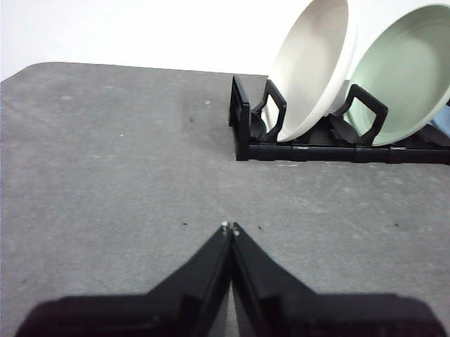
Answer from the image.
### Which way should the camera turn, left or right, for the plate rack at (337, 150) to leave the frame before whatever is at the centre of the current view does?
Left.

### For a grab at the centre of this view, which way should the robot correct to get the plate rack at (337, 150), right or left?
Right.

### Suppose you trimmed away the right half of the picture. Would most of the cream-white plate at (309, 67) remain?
No.

